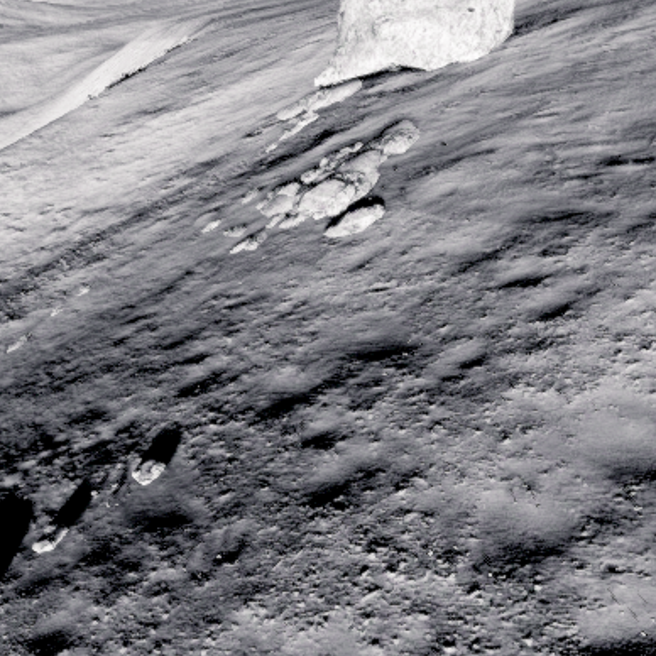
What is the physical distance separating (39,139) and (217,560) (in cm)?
4464

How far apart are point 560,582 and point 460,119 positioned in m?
14.2

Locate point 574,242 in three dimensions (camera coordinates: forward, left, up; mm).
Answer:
(9370, -3838, 1275)

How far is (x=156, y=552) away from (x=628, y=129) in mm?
12387

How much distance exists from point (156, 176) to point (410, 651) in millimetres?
26645

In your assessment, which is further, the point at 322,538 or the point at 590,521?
the point at 322,538

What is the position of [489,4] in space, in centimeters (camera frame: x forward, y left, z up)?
(2128, -543, 1108)

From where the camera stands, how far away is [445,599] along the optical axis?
16.0 ft

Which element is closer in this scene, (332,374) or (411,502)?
(411,502)

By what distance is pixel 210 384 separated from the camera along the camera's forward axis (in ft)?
31.2

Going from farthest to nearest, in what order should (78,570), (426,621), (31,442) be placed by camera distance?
(31,442) > (78,570) > (426,621)

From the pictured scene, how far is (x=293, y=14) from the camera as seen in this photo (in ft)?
177

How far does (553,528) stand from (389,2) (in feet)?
70.6

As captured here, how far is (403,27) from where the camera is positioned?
2102 cm

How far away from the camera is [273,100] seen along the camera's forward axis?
96.0ft

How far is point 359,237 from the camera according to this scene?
12169mm

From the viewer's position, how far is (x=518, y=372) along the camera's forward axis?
7.25 meters

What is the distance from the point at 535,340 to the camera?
7.69 metres

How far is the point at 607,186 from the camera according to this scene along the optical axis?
10.7 metres

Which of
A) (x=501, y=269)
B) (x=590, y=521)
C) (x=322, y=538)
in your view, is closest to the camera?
(x=590, y=521)

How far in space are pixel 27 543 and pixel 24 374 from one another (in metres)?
7.47

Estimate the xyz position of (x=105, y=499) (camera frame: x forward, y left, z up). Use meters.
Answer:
(7.70, 3.41, -2.63)

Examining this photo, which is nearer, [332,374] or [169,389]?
[332,374]
